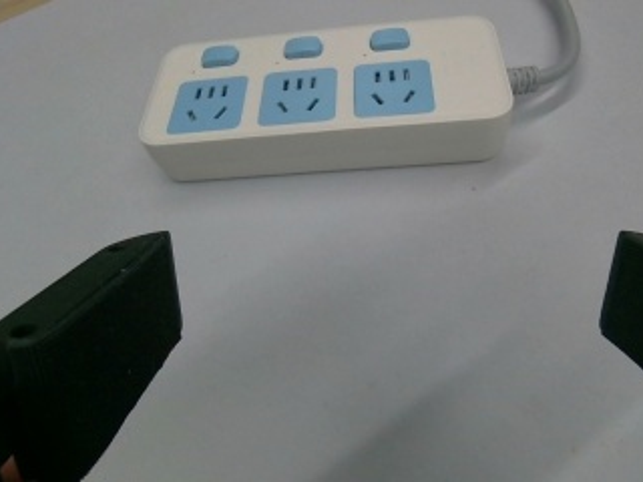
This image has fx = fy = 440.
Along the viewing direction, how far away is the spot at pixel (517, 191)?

0.184 meters from the camera.

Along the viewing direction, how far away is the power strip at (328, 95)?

0.193 meters or so.

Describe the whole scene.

A white power strip with three light blue sockets and matching switches rests on a plain, pale surface, its cord leading off to the upper right. The dark jaws of a gripper show at the left and right edges of the photo.

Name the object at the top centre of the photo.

It is a white power strip with light blue sockets and switches.

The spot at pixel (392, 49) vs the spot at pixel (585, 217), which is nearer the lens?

That would be the spot at pixel (585, 217).

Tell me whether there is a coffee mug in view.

No, there isn't one.

